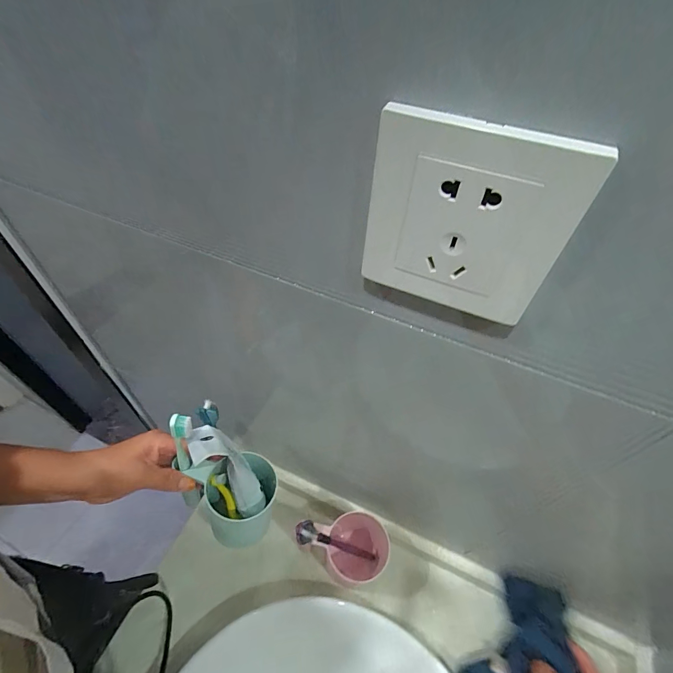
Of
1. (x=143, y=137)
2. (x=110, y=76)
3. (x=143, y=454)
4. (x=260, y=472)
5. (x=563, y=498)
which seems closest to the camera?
(x=110, y=76)

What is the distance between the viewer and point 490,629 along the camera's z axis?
1.563 ft

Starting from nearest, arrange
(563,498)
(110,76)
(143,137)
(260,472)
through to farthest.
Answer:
(110,76) → (143,137) → (260,472) → (563,498)

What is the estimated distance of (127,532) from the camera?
49.9 centimetres

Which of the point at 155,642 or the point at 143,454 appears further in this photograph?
the point at 155,642

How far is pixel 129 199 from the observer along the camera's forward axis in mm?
277

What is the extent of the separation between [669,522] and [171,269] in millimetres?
594

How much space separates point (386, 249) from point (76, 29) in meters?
0.17

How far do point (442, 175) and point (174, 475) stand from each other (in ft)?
1.24

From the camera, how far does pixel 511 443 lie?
0.49 m

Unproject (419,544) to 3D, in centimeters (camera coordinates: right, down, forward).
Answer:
(11.3, 28.3, 50.3)

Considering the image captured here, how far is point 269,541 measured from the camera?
0.53 m

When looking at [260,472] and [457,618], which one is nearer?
[260,472]

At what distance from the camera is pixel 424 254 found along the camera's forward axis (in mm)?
181

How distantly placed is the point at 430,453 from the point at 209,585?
34.5 centimetres

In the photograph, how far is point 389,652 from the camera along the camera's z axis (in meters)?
0.42

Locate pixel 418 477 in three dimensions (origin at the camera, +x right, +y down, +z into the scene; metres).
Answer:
(0.116, 0.201, 0.525)

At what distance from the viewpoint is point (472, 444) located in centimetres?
50.3

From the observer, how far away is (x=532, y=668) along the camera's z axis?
1.235 ft

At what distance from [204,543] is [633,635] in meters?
0.55

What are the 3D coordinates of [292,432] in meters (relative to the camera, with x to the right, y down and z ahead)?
(-0.064, 0.139, 0.536)
